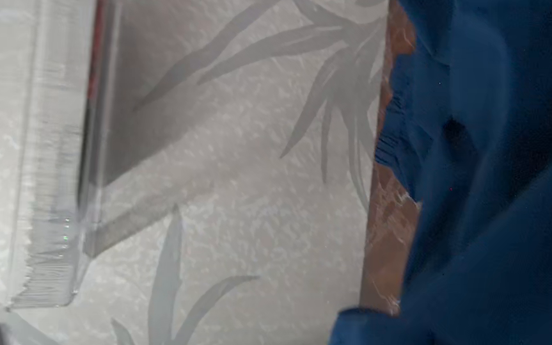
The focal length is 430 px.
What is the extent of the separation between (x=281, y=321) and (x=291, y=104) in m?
0.294

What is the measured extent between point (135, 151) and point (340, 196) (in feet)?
0.930

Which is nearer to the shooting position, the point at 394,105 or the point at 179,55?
the point at 394,105

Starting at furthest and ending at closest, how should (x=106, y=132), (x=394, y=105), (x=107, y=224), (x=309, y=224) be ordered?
1. (x=309, y=224)
2. (x=107, y=224)
3. (x=106, y=132)
4. (x=394, y=105)

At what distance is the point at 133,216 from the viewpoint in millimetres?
591

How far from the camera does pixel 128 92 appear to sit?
0.562 meters

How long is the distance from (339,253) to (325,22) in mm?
316

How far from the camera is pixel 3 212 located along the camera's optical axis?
0.563 meters

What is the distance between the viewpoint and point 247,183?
609mm

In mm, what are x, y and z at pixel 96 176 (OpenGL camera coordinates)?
(-199, -1, -525)

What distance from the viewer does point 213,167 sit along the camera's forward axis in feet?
1.959

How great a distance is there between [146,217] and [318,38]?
1.045 ft

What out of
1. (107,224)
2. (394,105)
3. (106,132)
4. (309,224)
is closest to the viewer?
(394,105)

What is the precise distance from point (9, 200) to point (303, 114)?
36.8 centimetres

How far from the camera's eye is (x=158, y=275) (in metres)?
0.612

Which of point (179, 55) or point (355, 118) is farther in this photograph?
point (355, 118)

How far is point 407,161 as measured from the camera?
43.7 cm

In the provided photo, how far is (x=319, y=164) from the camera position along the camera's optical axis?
2.036ft

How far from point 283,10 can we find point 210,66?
121 millimetres

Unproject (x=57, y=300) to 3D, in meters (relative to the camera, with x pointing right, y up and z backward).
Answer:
(-0.215, -0.117, -0.481)

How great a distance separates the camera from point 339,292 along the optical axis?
0.660m

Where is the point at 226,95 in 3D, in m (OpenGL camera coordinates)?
(-0.063, 0.097, -0.582)
